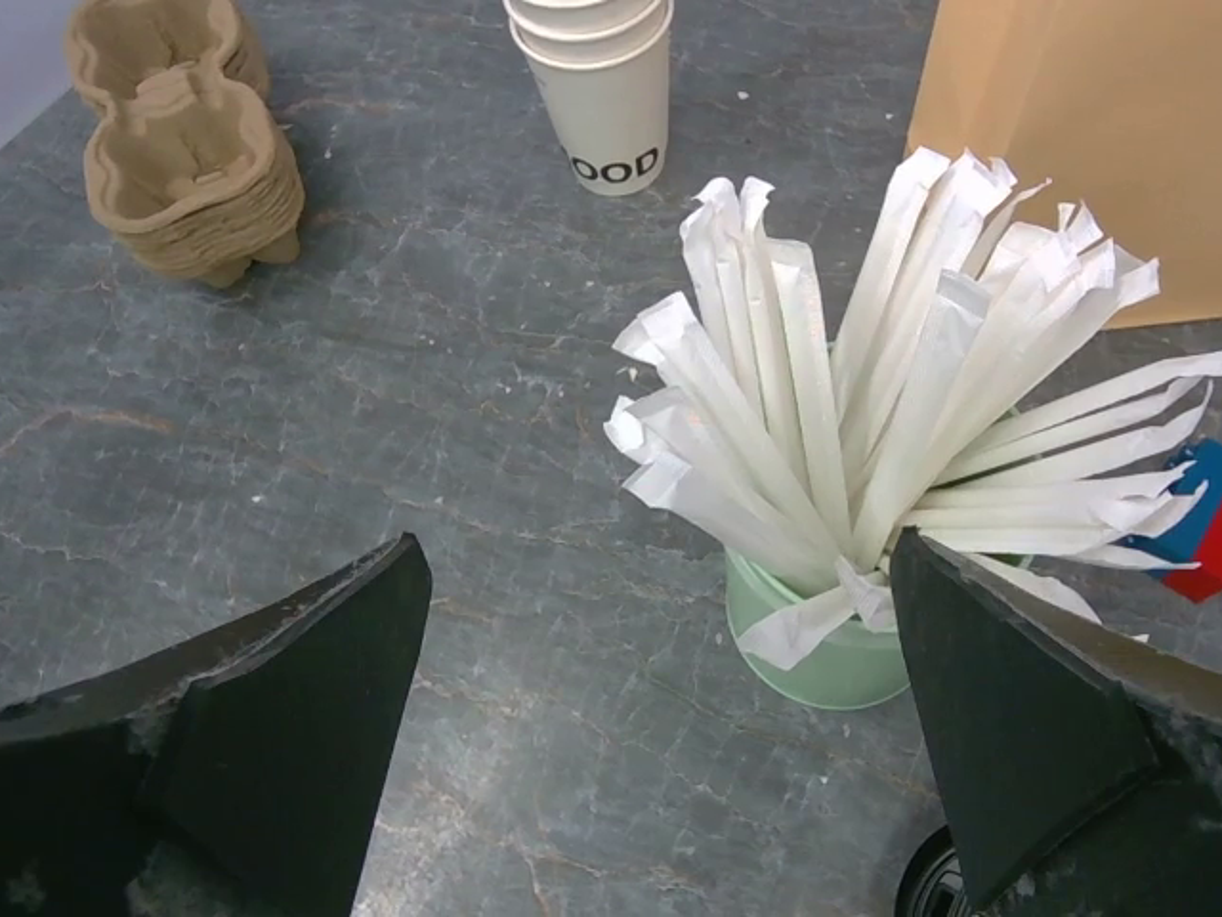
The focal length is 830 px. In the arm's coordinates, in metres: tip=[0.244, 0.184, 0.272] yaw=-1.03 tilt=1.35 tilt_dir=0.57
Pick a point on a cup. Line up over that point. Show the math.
Cup: at (606, 96)
Going straight down, the gripper lands at: (714, 747)
Gap right in the image: about -0.048 m
Gap up in the image: about 0.323 m
Image right, in the arm's axes = (cos(yaw), sin(yaw)) = (cos(-1.03), sin(-1.03)) = (0.515, -0.857)
Image up, in the arm's axes = (-sin(yaw), cos(yaw)) = (0.857, 0.515)
Move = gap right * image right + gap up * image up = -0.048 * (0.515, -0.857) + 0.323 * (0.857, 0.515) = (0.252, 0.207) m
Goal = tip + move = (0.244, 0.184) + (0.252, 0.207) = (0.496, 0.391) m
Length of the move = sqrt(0.252^2 + 0.207^2) = 0.326 m
Lined up before the move (within 0.02 m)? 0.326 >= 0.02, so no
